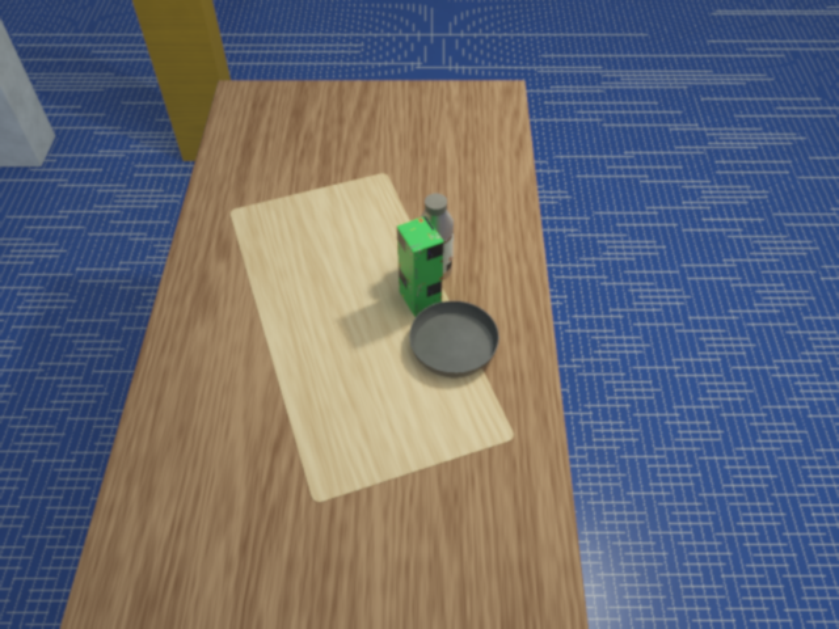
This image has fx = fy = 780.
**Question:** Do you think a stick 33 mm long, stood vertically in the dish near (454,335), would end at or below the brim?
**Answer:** No

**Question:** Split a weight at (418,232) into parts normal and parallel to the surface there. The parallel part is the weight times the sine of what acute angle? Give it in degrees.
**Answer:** Around 0°

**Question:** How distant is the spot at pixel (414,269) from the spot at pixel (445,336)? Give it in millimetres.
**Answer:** Around 112 mm

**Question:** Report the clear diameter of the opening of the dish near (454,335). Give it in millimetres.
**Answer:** Around 117 mm

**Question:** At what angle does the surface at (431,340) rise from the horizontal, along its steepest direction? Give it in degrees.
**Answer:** Around 0°

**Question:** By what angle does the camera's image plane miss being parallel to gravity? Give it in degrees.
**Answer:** Around 52°

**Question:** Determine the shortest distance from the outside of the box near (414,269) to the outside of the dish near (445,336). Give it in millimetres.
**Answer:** Around 6 mm

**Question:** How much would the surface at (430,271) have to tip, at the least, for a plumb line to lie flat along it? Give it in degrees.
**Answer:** Around 0°

